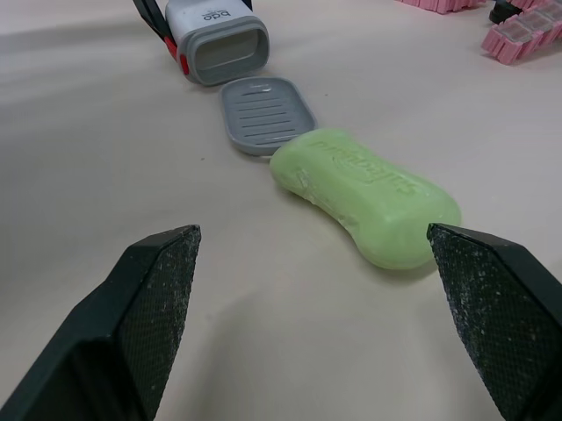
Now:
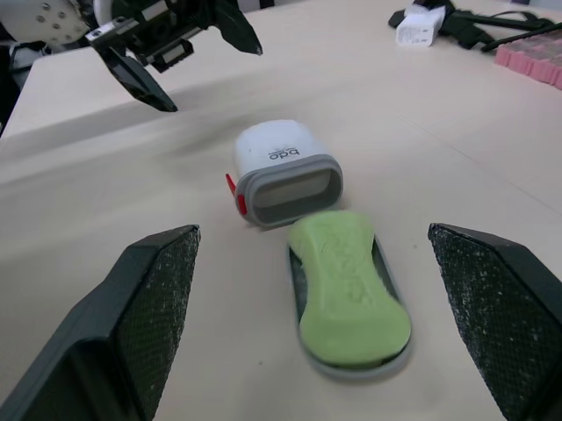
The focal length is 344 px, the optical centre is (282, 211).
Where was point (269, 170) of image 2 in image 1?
[205, 30]
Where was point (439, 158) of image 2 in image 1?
[351, 43]
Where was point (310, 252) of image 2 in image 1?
moved
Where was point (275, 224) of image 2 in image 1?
[214, 86]
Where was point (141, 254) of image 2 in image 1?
on the gripper
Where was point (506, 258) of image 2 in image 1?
on the gripper
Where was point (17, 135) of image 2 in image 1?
out of view
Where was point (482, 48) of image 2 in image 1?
out of view
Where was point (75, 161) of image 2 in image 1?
out of view
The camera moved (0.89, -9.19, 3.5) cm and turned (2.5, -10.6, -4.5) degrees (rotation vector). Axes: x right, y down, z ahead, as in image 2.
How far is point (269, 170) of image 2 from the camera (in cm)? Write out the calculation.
Same point in image 1: (205, 30)
Lens distortion: small
Without the rotation = (205, 30) rotated by (-2.5, 10.6, 4.5) degrees = (284, 49)
Disparity in y = 49 − 170 = -121 px
Pixels from centre = 49 − 211 = -162 px
Depth = (focal length × move down − pixels from centre × move ahead) ÷ disparity = (344 × (-9.19) − (-162) × 3.5) ÷ (-121) = (-3161.36 − (-567)) ÷ (-121) = -2594.36 ÷ (-121) = 21.4 cm
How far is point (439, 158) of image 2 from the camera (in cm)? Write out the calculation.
Same point in image 1: (351, 43)
Lens distortion: small
Without the rotation = (351, 43) rotated by (-2.5, 10.6, 4.5) degrees = (432, 61)
Disparity in y = 61 − 158 = -97 px
Pixels from centre = 61 − 211 = -150 px
Depth = (focal length × move down − pixels from centre × move ahead) ÷ disparity = (344 × (-9.19) − (-150) × 3.5) ÷ (-97) = (-3161.36 − (-525)) ÷ (-97) = -2636.36 ÷ (-97) = 27.2 cm
